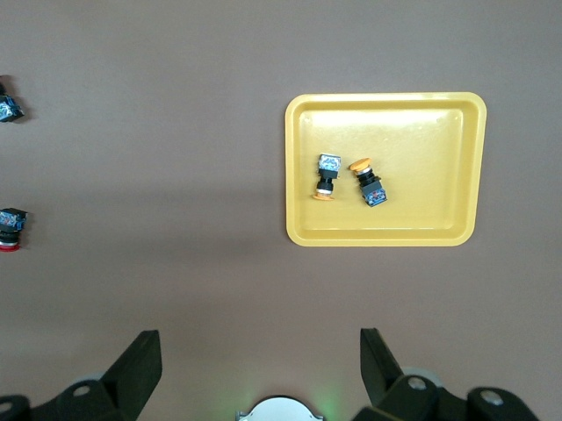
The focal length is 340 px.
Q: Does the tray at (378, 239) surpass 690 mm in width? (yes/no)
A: no
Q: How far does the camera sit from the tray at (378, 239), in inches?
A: 24.3 in
